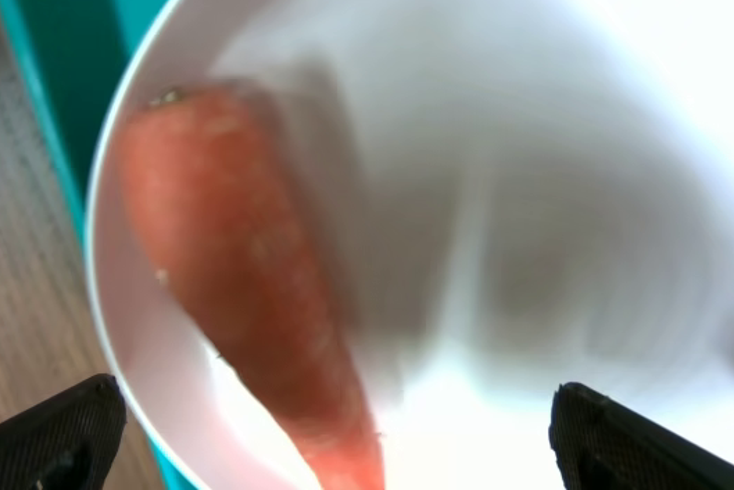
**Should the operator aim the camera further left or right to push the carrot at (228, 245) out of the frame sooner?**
Right

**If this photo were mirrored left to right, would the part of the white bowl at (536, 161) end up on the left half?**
Yes

